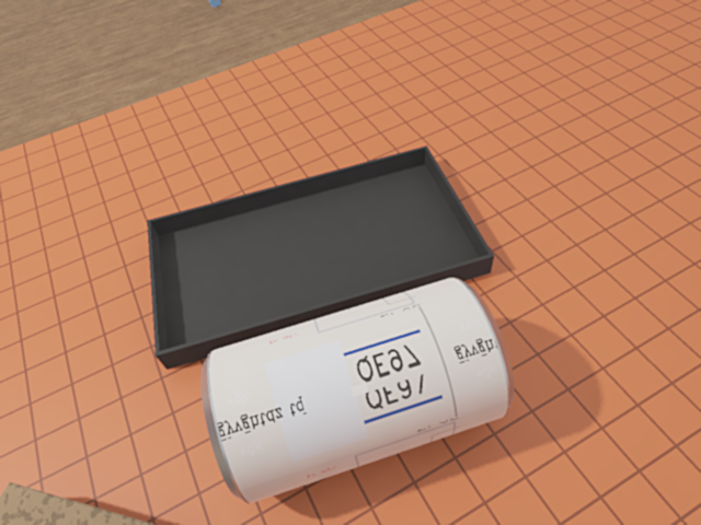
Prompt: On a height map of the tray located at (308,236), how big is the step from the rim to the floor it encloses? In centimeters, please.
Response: 1.4

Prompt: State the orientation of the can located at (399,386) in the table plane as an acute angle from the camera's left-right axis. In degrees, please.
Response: 17

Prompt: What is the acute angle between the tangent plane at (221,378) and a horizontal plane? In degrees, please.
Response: 8

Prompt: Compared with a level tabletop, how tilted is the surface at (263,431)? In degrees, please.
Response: 36

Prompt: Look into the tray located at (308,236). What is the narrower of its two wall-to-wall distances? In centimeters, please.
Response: 9.7

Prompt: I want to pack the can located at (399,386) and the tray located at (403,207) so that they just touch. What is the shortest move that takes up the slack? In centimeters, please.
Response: 2.5

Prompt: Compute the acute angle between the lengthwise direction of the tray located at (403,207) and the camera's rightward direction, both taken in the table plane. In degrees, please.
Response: 16

